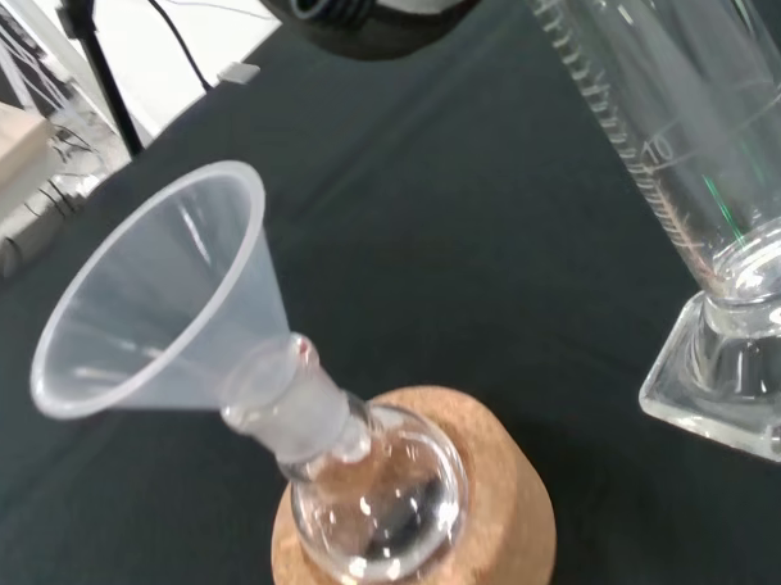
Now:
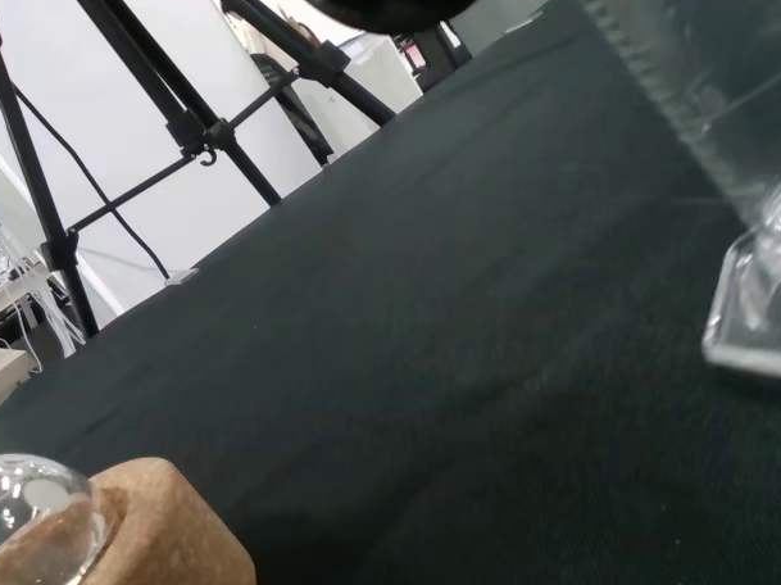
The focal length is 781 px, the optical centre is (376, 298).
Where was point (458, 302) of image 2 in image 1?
[645, 222]
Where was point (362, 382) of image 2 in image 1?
[565, 295]
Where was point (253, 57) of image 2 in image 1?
out of view
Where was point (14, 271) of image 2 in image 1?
out of view
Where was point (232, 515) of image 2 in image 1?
hidden
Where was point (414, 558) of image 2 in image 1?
[693, 488]
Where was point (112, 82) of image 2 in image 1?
out of view
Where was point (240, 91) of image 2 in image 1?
out of view
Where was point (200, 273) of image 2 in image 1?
[267, 75]
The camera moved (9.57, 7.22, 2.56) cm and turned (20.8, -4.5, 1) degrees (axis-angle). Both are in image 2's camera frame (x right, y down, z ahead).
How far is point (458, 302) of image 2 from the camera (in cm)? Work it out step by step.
Match in image 1: (645, 222)
Lens distortion: small
Without the rotation = (645, 222) rotated by (-20.8, 4.5, -1) degrees = (727, 507)
Parallax in x = 727 - 458 = 269 px
Pixels from centre = 727 - 376 = 351 px
Depth = (focal length * move right - pixels from centre * move ahead) / parallax = (781 * 9.57 - 351 * 2.56) / 269 = (7474.17 - 898.56) / 269 = 6575.61 / 269 = 24.4 cm
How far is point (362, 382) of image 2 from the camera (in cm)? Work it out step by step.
Match in image 1: (565, 295)
Lens distortion: small
Without the rotation = (565, 295) rotated by (-20.8, 4.5, -1) degrees = (650, 591)
Parallax in x = 650 - 362 = 288 px
Pixels from centre = 650 - 376 = 274 px
Depth = (focal length * move right - pixels from centre * move ahead) / parallax = (781 * 9.57 - 274 * 2.56) / 288 = (7474.17 - 701.44) / 288 = 6772.73 / 288 = 23.5 cm
